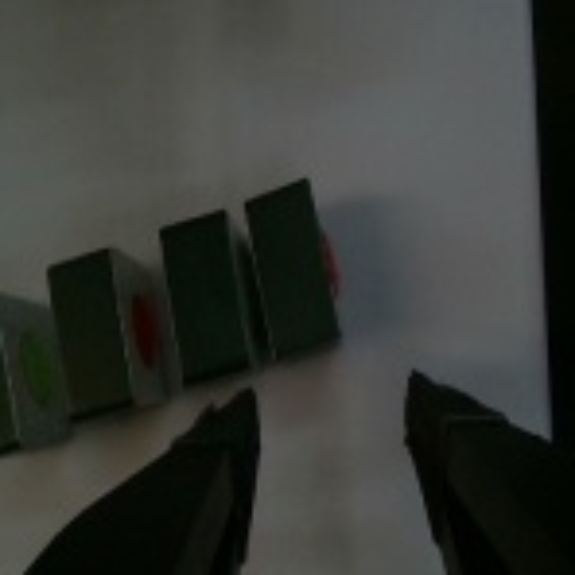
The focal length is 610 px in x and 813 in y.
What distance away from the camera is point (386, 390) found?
0.677 ft

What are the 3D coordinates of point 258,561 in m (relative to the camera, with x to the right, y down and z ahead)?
(-0.010, 0.071, 0.205)

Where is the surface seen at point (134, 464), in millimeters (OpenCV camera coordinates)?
(-54, 46, 211)

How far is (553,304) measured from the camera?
0.204m

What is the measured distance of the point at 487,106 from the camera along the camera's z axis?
0.691 ft

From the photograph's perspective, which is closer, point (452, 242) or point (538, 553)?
point (538, 553)

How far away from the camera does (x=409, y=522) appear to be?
20.2cm

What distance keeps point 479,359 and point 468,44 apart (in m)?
0.082

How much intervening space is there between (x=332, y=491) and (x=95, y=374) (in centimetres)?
8.3

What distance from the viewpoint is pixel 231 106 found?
218 mm

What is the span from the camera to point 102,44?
0.224m

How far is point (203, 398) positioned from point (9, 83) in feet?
0.365

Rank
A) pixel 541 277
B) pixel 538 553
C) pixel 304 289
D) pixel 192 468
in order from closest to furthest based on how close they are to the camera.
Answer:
pixel 538 553
pixel 192 468
pixel 304 289
pixel 541 277

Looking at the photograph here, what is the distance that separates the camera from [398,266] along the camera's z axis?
8.23 inches

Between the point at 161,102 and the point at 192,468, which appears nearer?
the point at 192,468

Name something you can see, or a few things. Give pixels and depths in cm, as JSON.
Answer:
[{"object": "blocks", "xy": [145, 312], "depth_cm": 20.2}]

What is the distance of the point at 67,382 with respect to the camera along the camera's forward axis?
0.183 m

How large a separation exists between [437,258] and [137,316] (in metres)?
0.101
